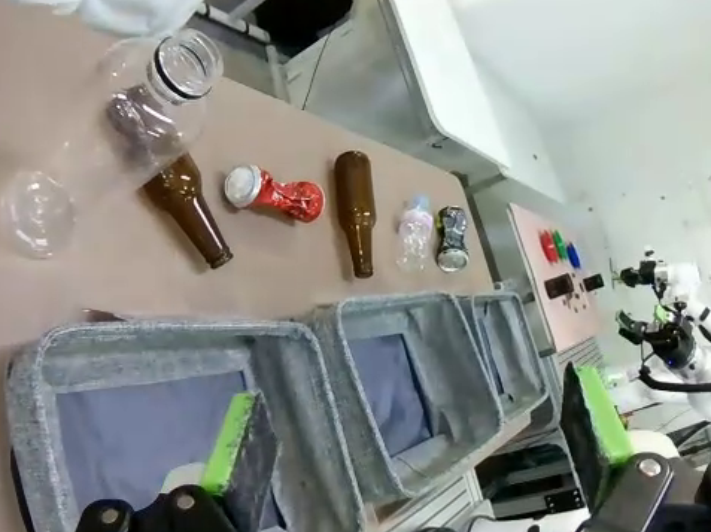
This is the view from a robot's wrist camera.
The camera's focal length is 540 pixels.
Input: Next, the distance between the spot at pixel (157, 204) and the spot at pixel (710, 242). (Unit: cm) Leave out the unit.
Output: 339.3
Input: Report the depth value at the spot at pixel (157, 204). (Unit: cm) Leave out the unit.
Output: 51.1
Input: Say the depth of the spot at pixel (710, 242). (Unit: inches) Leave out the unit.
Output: 113.7
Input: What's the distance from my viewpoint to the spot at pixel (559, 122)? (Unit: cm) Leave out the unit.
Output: 324.6
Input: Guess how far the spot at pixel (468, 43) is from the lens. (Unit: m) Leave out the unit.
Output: 2.178
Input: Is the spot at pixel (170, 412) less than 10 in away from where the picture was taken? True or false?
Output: false
